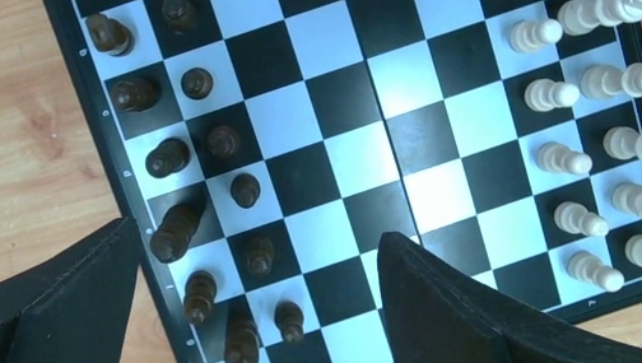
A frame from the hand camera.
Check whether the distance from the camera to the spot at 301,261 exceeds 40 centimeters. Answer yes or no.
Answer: no
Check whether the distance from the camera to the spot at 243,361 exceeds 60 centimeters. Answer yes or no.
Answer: no
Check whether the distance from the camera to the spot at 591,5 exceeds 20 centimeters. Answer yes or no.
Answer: yes
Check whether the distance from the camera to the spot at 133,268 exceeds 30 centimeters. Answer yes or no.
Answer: no
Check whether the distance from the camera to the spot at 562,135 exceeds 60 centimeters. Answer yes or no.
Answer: no
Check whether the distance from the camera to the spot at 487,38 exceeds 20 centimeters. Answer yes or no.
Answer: yes
